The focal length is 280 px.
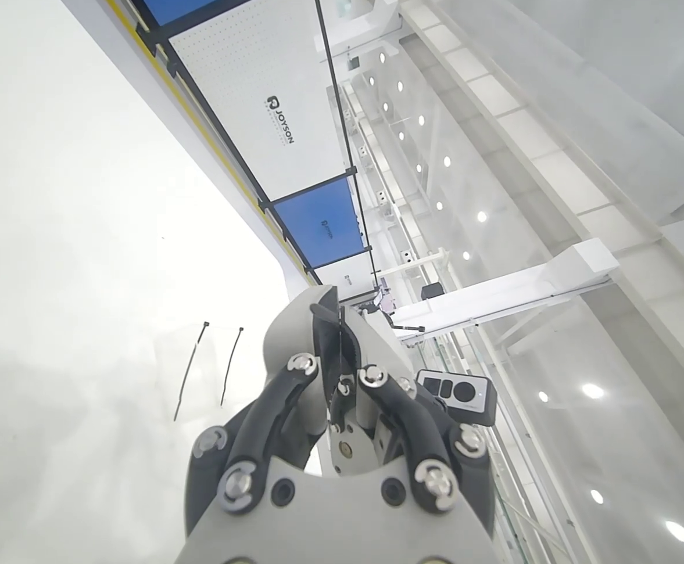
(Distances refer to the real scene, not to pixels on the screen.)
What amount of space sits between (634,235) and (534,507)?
170.33 inches

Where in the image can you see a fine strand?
[342, 342]

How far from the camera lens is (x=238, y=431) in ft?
0.25

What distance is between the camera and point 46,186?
21.1 cm

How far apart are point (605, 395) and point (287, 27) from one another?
4.60 meters

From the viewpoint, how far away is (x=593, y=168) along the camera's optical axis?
2892 mm

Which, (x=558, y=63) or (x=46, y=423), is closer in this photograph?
(x=46, y=423)

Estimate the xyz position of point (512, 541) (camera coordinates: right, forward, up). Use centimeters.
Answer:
(291.4, 396.0, -440.4)

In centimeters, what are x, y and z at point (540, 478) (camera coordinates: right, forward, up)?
(304.9, 371.0, -302.3)

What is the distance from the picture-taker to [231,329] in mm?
401

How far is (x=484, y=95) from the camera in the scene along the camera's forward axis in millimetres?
3732

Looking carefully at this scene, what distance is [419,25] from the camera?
175.46 inches

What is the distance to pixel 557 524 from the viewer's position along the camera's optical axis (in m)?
3.37

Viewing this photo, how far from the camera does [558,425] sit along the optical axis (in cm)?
349.2

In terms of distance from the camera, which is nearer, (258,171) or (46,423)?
(46,423)

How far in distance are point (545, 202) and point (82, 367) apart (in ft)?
14.15

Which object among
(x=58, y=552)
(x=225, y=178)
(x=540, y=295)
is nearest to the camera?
(x=58, y=552)

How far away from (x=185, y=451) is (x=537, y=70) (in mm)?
4582
